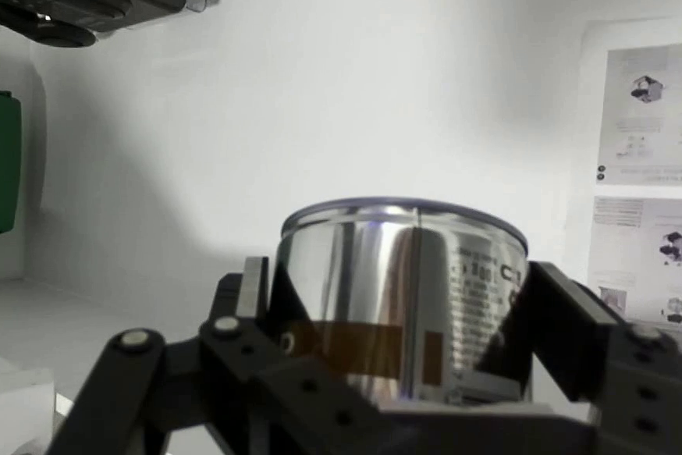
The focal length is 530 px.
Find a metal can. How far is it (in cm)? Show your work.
Location: (401, 270)
Opposite edges: (399, 198), (399, 399)
Size in pixels = 399 - 198 = 201 px
True size ≈ 5.0 cm
Depth = focal length * true size / size in pixels = 530 * 5.0 / 201 = 13.2 cm
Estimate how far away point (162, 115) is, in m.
0.827
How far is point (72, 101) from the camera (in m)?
0.991
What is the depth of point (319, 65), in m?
0.640
